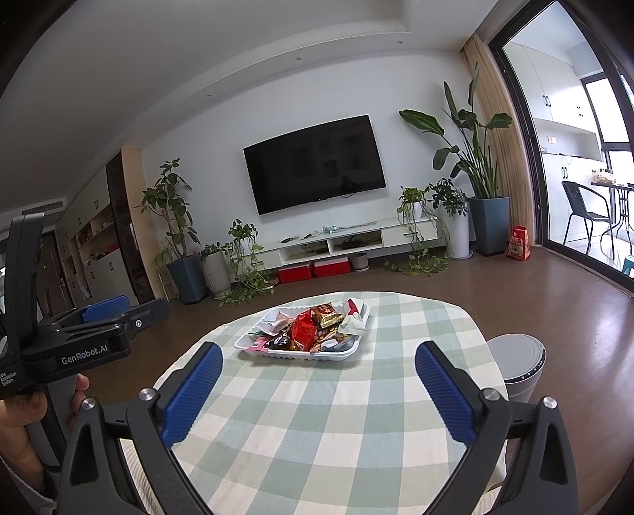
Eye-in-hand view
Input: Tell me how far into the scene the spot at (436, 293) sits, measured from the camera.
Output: about 157.8 cm
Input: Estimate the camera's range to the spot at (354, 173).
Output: about 223.5 cm
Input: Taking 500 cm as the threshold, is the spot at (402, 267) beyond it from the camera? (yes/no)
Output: no
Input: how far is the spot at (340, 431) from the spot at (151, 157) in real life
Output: about 385.8 cm
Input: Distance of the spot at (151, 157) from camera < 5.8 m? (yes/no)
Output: yes
